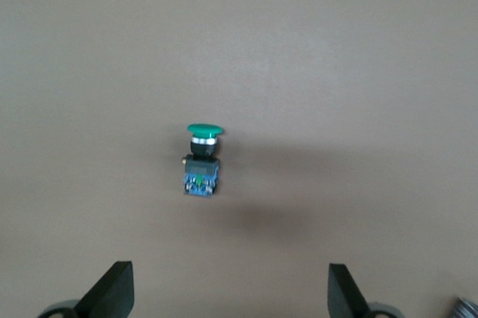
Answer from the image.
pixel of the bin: not in this picture
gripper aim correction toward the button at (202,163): 46mm to the left / 22mm up
